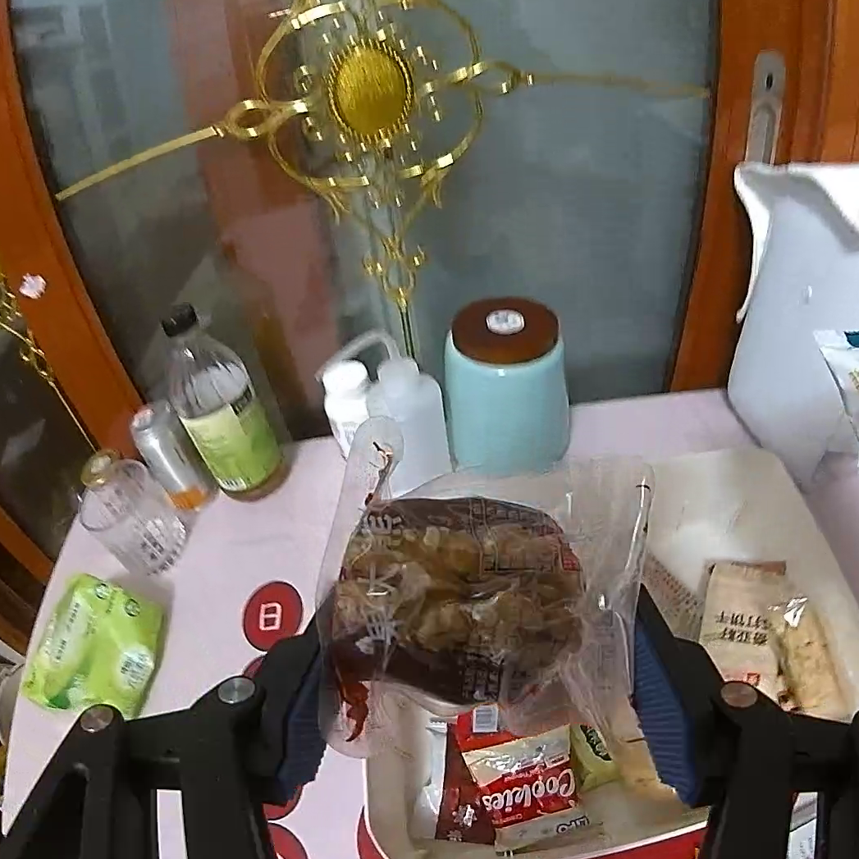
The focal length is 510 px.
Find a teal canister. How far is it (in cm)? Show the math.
Pixel: (505, 381)
Opposite edges: (445, 391), (564, 380)
Size in pixels = √((564 - 445)² + (391 - 380)²) = 120 px
True size ≈ 9.7 cm
Depth = focal length × true size / size in pixels = 510 × 9.7 / 120 = 41.2 cm
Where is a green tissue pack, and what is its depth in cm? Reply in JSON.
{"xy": [99, 645], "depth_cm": 30.6}
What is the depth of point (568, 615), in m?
0.10
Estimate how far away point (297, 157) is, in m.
0.33
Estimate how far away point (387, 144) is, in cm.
33.4
